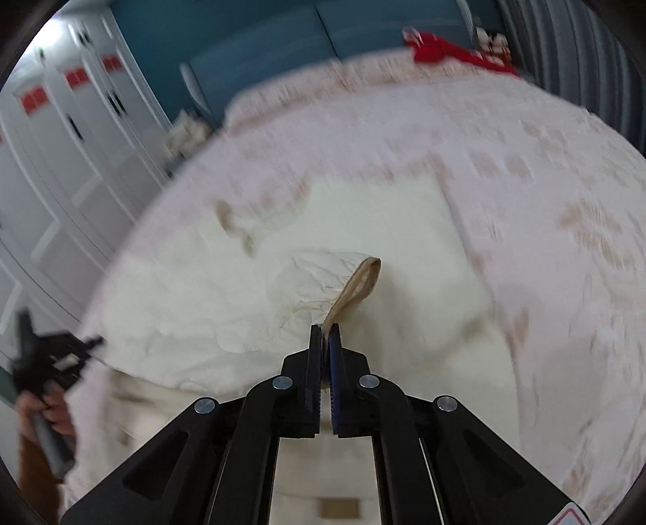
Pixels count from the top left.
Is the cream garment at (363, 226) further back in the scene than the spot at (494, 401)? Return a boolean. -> True
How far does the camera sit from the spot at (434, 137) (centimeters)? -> 42cm
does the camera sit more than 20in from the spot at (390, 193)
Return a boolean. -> False
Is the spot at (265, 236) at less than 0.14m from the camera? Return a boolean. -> False
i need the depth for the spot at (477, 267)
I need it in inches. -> 9in
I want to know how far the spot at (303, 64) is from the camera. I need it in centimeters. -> 110cm
